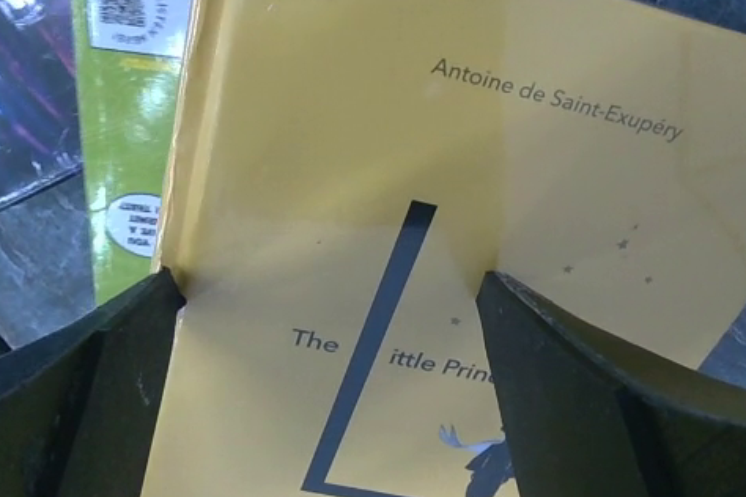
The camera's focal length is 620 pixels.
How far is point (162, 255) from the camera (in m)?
0.149
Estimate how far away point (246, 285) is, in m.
0.151
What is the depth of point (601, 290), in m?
0.153
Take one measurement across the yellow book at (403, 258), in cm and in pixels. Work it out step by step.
Actual span ≈ 14.7 cm
Endpoints: (163, 225), (741, 306)
Span in pixels = √((741 − 163)² + (306 − 225)²) = 584 px
